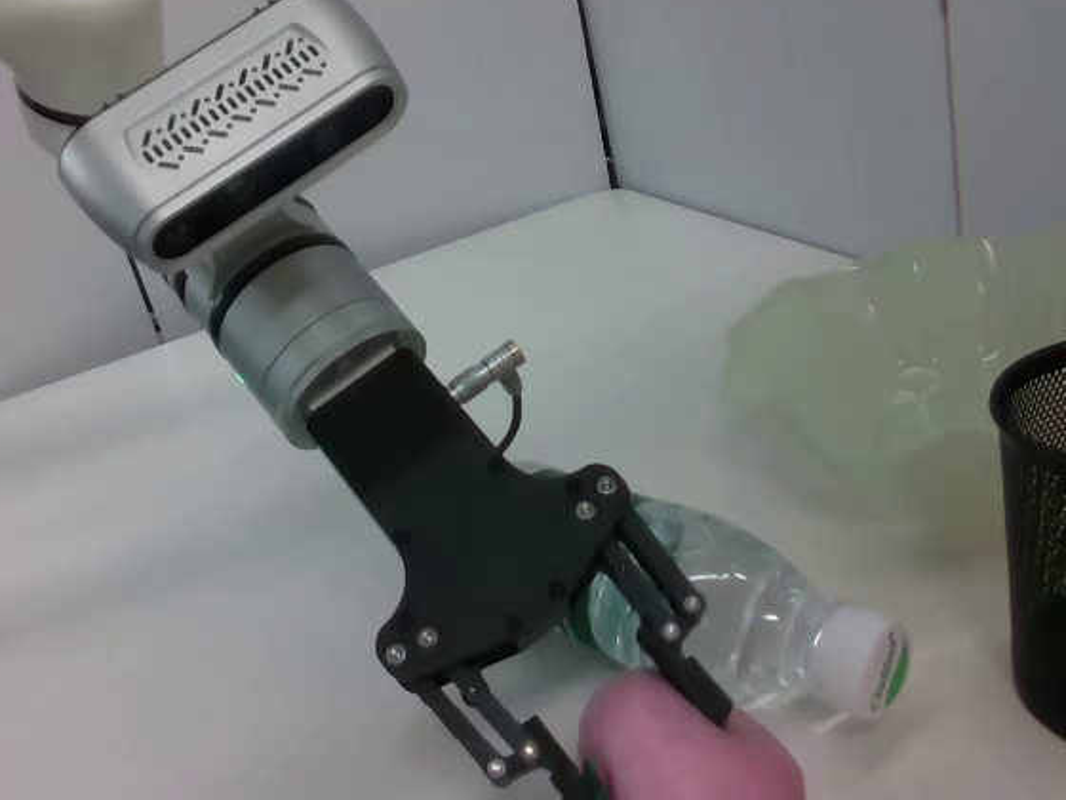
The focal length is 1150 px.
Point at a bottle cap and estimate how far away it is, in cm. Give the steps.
Location: (861, 652)
Edge pixels: (840, 709), (878, 614)
Size in the image = √((878 − 840)² + (709 − 614)²) = 102 px
Actual size ≈ 3.2 cm
Depth = focal length × actual size / size in the image = 1150 × 3.2 / 102 = 36.1 cm
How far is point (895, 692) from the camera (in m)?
0.365
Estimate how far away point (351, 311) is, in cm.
36.5
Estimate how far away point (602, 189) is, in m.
1.007
